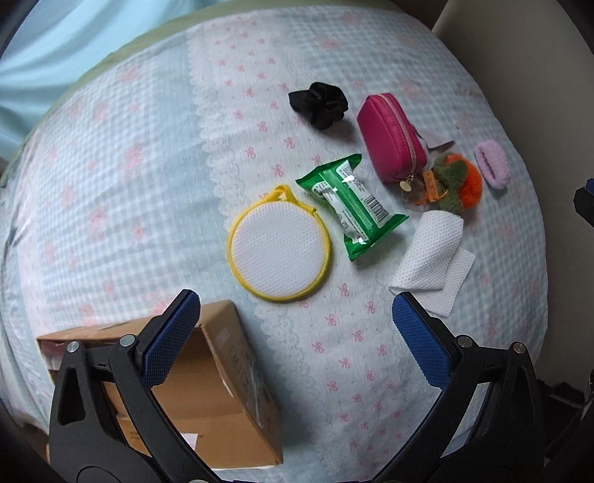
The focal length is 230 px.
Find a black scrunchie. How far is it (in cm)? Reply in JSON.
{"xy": [319, 104], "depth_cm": 24.2}
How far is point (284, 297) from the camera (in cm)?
24.1
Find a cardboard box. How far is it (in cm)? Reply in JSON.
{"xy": [208, 386], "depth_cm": 22.0}
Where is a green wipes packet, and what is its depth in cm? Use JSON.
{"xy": [351, 206], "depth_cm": 22.2}
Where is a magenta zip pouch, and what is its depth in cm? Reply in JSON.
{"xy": [391, 137], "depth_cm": 21.4}
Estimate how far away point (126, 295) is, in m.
0.235
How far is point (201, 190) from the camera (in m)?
0.261
